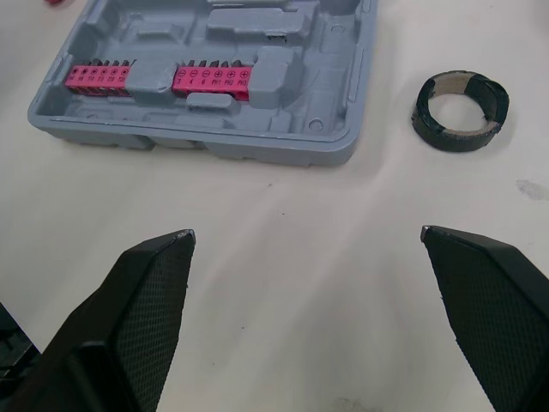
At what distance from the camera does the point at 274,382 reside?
14.6cm

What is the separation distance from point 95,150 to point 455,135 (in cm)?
21.2

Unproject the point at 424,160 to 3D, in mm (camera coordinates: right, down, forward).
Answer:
(77, -24, 175)

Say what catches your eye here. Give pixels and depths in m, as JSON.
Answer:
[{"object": "black roll", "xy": [460, 112], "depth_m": 0.184}]

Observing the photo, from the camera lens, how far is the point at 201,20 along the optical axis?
0.23 metres

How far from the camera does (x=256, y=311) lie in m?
0.16

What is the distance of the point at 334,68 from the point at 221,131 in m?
0.08

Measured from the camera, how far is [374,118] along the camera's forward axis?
190 mm

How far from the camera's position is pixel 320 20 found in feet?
0.71

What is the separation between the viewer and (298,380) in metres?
0.14

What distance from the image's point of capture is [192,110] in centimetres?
20.2

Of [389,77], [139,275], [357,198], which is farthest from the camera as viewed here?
[389,77]

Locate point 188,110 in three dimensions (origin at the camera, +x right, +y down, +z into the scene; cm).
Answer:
(-5.4, -5.9, 20.5)

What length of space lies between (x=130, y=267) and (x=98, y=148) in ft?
0.58

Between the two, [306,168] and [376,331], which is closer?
[376,331]

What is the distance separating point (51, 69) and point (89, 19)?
4.7 centimetres

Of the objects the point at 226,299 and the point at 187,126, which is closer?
the point at 226,299

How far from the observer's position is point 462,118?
0.18 metres
